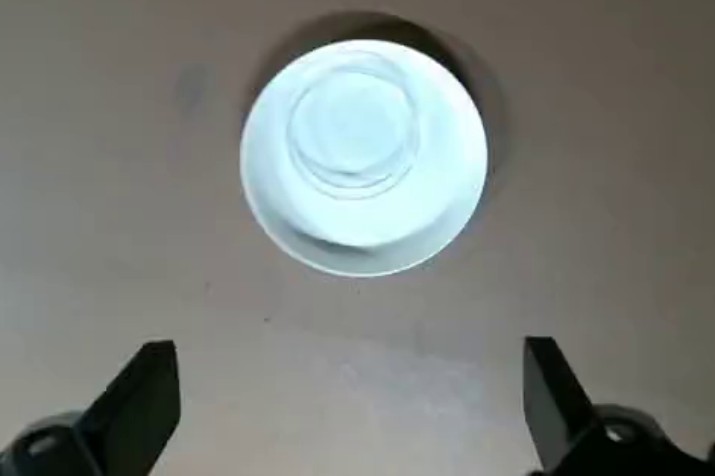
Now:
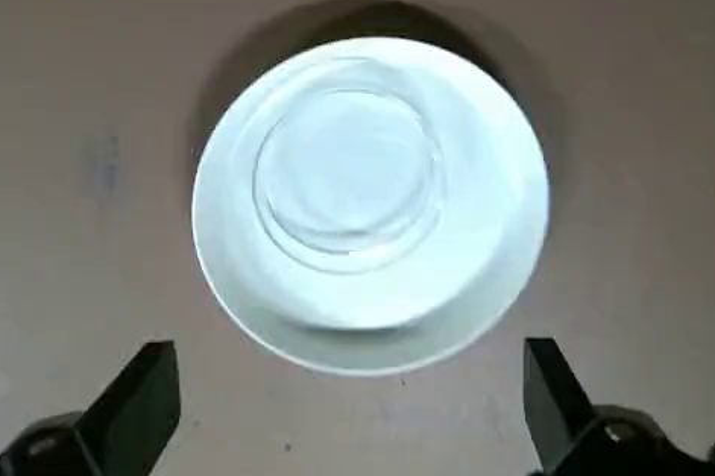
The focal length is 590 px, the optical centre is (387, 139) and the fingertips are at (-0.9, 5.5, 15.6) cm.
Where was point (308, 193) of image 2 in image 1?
[324, 140]
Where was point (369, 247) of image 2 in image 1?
[357, 185]
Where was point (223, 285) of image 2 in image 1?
[253, 193]
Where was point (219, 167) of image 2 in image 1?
[267, 111]
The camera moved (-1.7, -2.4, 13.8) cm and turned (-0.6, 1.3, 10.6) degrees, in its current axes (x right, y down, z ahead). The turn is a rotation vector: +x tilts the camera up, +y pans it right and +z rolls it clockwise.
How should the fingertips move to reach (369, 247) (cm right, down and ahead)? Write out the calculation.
Match in image 1: (357, 185)
Lens distortion: small
Corrected for the turn = (357, 185) rotated by (0.6, -1.3, -10.6) degrees = (352, 185)
Parallax in y = 185 - 247 = -62 px
Pixels from centre = 185 - 139 = 46 px
Depth = (focal length * move down - pixels from centre * move ahead) / parallax = (590 * (-2.4) - 46 * 13.8) / (-62) = (-1416 - 634.8) / (-62) = -2050.8 / (-62) = 33.1 cm
Right of the camera = (x - centre x) * depth / focal length = (369 - 387) * 33.1 / 590 = -1.0 cm
Down from the camera = (y - centre y) * depth / focal length = (247 - 139) * 33.1 / 590 = 6.1 cm
Offset = (right, down, depth) - fingertips = (-1.0, 6.1, 33.1) - (-0.9, 5.5, 15.6) = (-0.1, 0.6, 17.5) cm
Between the fingers? no
